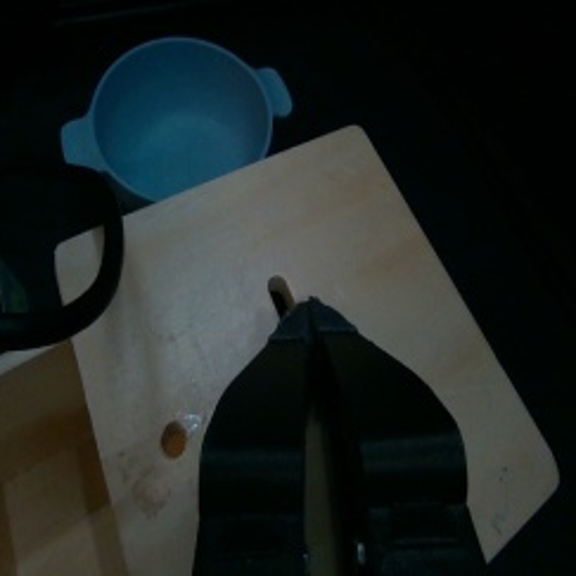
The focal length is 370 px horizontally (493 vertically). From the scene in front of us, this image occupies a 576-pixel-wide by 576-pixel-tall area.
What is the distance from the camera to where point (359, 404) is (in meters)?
0.08

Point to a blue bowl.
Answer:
(181, 114)

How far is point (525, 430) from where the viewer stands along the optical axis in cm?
14.2

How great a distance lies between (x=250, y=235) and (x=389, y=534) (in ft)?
0.34

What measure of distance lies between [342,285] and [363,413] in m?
0.07

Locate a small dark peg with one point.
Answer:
(280,292)

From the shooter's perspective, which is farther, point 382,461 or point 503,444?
point 503,444

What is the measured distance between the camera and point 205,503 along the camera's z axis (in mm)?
70

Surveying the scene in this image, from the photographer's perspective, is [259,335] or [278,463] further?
[259,335]

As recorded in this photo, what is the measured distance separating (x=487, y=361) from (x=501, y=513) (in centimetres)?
4.3

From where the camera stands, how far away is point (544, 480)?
0.14m

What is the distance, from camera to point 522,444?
0.459 feet

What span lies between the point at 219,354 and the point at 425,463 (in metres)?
0.08

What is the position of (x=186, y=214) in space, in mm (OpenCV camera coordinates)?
(-40, -22, 148)

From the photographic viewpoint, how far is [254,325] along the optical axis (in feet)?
0.45

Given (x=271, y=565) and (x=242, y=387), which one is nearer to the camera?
(x=271, y=565)

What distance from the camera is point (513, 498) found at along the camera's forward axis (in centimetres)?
13.2

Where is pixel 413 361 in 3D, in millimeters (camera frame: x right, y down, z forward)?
(49, 21, 144)

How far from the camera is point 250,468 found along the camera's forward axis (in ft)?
0.23
